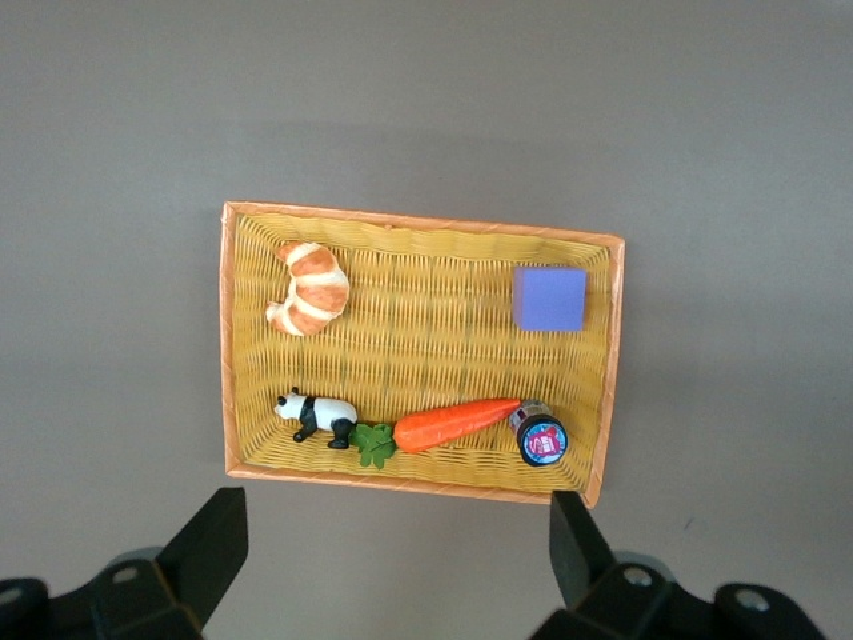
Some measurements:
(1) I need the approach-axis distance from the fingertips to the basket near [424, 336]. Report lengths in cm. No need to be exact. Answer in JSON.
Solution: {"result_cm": 41}
